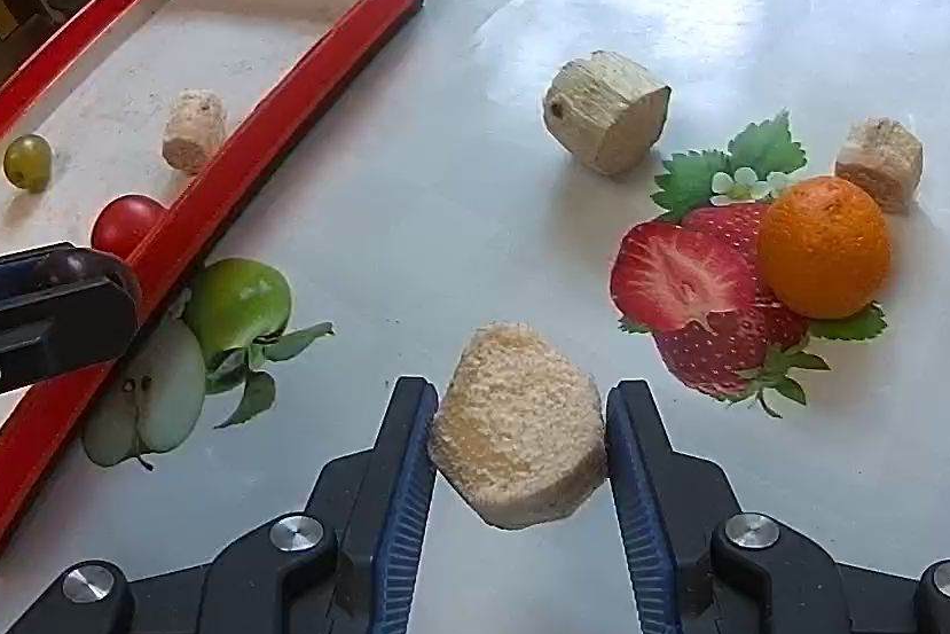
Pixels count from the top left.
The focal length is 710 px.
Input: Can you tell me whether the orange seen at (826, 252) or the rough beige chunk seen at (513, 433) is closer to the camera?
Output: The rough beige chunk.
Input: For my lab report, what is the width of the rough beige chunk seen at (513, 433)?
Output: 2.8 centimeters.
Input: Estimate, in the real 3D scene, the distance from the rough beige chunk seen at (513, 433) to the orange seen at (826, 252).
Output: 9.1 centimeters.
